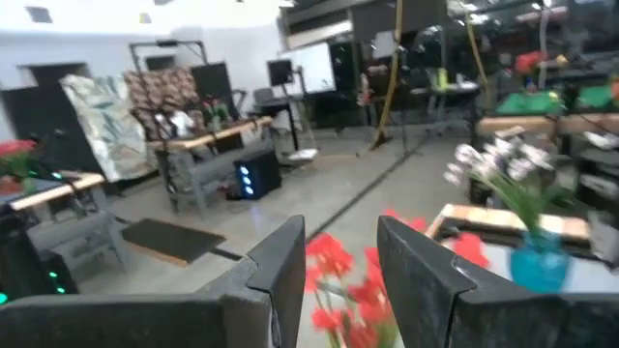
Quick one: depth of the spot at pixel 311,72? Roughly is fine. Use a full sentence.
The estimated depth of the spot at pixel 311,72 from the camera is 5.5 metres.
How far from the camera would you say the spot at pixel 454,40 is? Roughly is fine. Use a full sentence.
The depth of the spot at pixel 454,40 is 4.0 metres.
the depth at the spot at pixel 122,138? Roughly is fine. Use a full sentence.
As far as I can tell, the spot at pixel 122,138 is 4.9 metres from the camera.
Could you figure out which of the spot at pixel 315,145 and the spot at pixel 188,241 is farther away? Use a full sentence.
From the camera's viewpoint, the farther of the spot at pixel 315,145 and the spot at pixel 188,241 is the spot at pixel 315,145.
Compute the norm of the vector from the spot at pixel 421,183 to the spot at pixel 188,241. Roughly is fine. Use a full sentence.
A string stretched from the spot at pixel 421,183 to the spot at pixel 188,241 would measure 2.4 metres.
Which is nearest the camera out of the spot at pixel 18,65 and the spot at pixel 421,183? Use a full sentence.
In the depth comparison of the spot at pixel 18,65 and the spot at pixel 421,183, the closer one is the spot at pixel 421,183.
how far away is the spot at pixel 311,72 from the spot at pixel 454,40
Roughly is fine. Use a full sentence.
The spot at pixel 454,40 and the spot at pixel 311,72 sit about 2.4 metres from each other.
